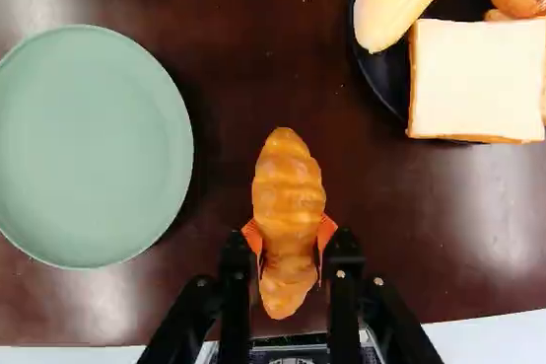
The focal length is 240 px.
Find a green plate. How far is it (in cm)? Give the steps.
Location: (83, 148)
Opposite edges: (49, 31), (112, 264)
Span in the image = √((112 − 49)² + (264 − 31)²) = 241 px
Physical span ≈ 25.6 cm
Depth = focal length × physical span ÷ span in the image = 240 × 25.6 ÷ 241 = 25.5 cm
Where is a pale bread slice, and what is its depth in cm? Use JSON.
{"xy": [478, 79], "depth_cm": 20.6}
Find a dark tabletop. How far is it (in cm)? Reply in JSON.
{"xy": [289, 61], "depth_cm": 24.9}
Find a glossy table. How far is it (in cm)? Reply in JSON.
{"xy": [250, 61], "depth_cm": 25.0}
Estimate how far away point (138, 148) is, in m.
0.253
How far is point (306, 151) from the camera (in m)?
0.164
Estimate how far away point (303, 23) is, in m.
0.246
